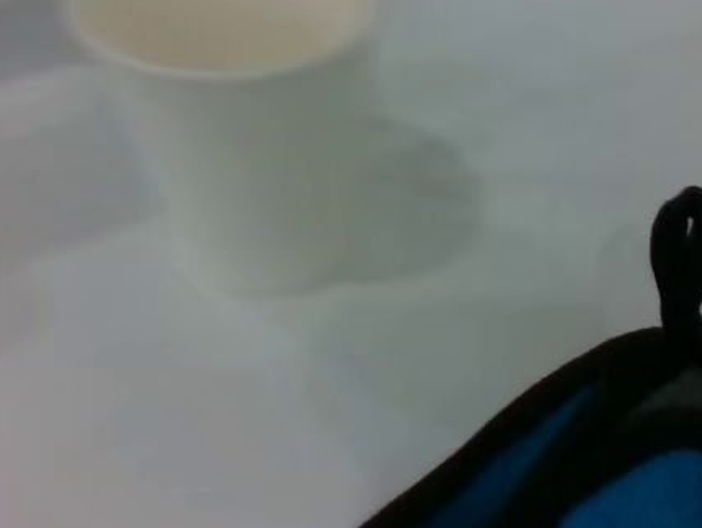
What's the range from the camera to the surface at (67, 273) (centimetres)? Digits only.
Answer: 28.3
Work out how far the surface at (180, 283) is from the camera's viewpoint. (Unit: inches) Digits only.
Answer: 11.0
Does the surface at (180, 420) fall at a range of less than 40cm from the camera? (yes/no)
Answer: yes
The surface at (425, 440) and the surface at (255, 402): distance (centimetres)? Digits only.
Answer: 4.4
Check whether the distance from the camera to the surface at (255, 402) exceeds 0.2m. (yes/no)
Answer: yes
